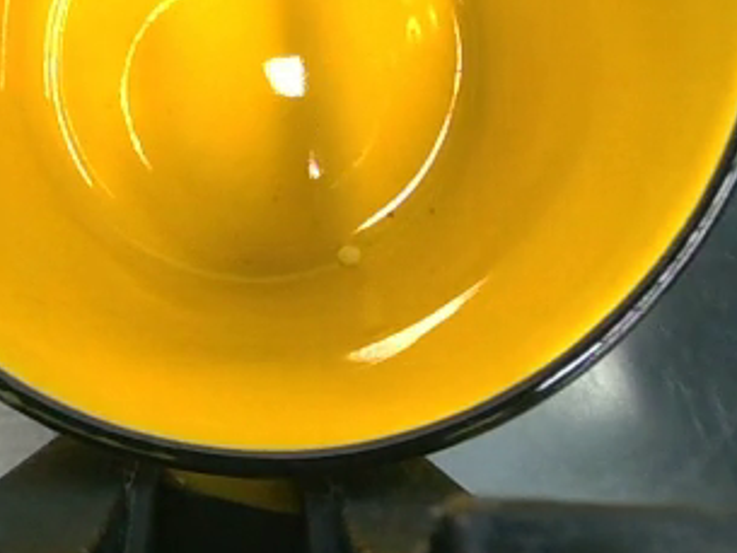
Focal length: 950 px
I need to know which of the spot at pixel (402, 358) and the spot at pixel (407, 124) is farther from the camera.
the spot at pixel (407, 124)
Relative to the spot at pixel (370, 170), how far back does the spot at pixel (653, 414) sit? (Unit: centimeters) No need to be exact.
12cm behind.
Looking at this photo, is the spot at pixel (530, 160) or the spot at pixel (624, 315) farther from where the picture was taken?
The farther one is the spot at pixel (530, 160).
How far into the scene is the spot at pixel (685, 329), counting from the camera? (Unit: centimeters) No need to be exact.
It's roughly 26cm from the lens.
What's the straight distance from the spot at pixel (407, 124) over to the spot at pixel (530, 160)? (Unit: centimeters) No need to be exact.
They're about 2cm apart.
